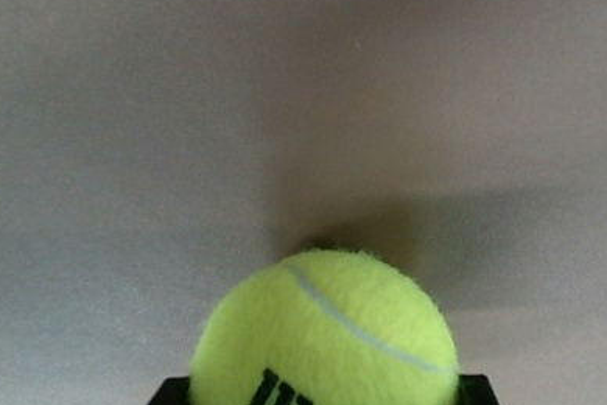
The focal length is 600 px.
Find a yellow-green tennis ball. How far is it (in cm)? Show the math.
Position in the image: (326, 371)
Edge pixels: (192, 398), (457, 391)
Apparent size = sqrt((457 - 192)^2 + (398 - 391)^2) = 265 px
Real size: about 6.1 cm
Depth = focal length * real size / apparent size = 600 * 6.1 / 265 = 13.8 cm
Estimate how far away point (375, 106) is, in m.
0.140
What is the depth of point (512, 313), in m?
0.184
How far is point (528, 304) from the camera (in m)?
0.181
